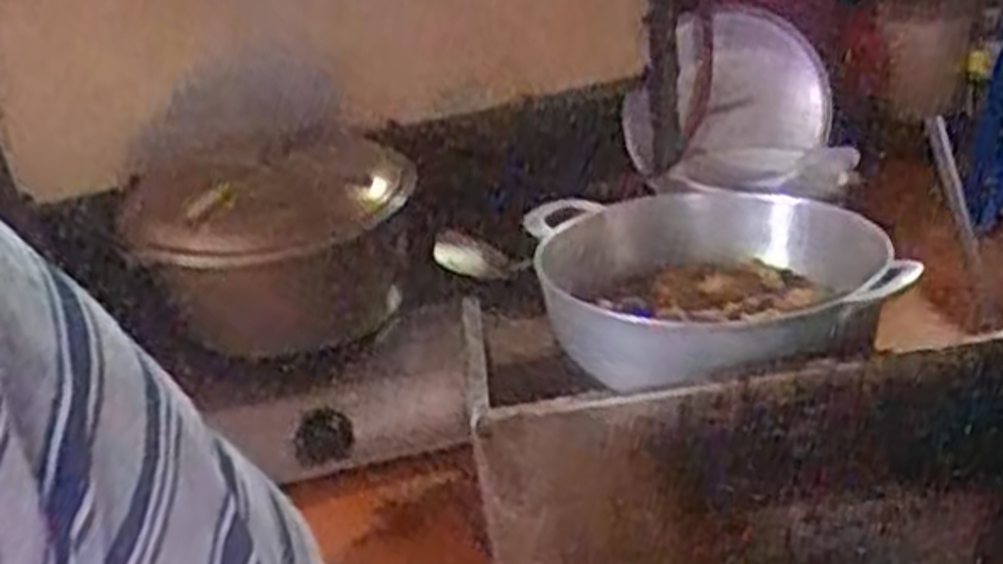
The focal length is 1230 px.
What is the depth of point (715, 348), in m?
1.147
